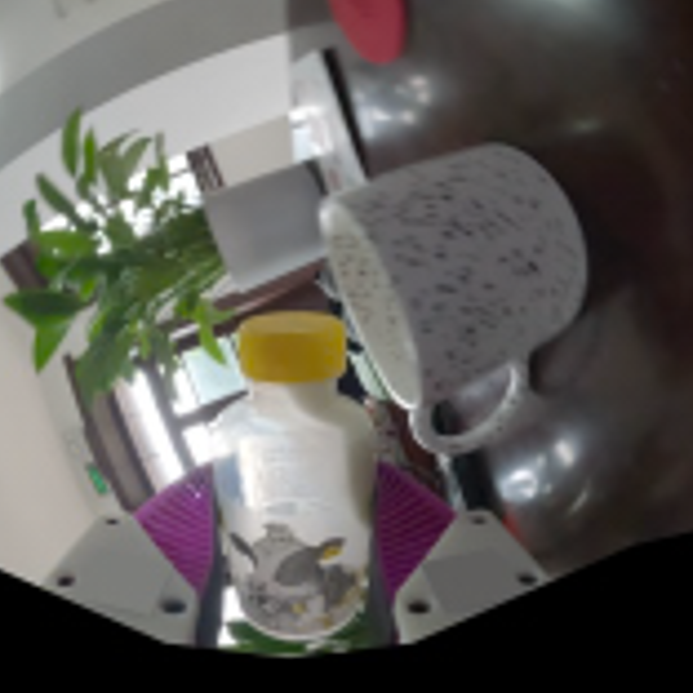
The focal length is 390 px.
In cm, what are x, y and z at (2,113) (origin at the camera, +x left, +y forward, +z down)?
(142.5, 89.7, -96.1)

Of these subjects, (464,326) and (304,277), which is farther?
(304,277)

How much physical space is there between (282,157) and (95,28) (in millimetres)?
2274

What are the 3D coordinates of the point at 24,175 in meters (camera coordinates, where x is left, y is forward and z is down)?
(1.232, 1.003, -0.642)

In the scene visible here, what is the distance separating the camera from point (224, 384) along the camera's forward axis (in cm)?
390.2

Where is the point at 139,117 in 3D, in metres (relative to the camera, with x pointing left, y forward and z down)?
(0.738, 1.096, -0.835)

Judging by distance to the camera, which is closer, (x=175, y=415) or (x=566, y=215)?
(x=566, y=215)

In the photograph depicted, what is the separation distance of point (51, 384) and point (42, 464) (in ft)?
3.035

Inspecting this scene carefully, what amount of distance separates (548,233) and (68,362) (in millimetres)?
4291

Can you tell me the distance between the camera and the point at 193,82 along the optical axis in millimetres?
1067

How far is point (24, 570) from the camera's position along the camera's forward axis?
189.0cm

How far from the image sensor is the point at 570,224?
117mm

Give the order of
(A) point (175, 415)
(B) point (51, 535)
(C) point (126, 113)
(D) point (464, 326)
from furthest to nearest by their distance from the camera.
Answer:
(A) point (175, 415), (B) point (51, 535), (C) point (126, 113), (D) point (464, 326)

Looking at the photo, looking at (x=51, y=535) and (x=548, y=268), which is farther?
(x=51, y=535)

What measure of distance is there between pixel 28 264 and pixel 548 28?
4.336 m

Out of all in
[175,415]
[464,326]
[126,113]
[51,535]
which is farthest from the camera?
[175,415]

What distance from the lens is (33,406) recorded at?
10.000 ft

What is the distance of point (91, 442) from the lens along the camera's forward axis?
10.786 ft

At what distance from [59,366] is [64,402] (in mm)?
392

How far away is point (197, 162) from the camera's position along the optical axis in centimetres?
328.4

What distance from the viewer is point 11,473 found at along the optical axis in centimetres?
234.5

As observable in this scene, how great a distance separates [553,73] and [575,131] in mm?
24

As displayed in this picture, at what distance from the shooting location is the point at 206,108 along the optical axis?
122.2 cm
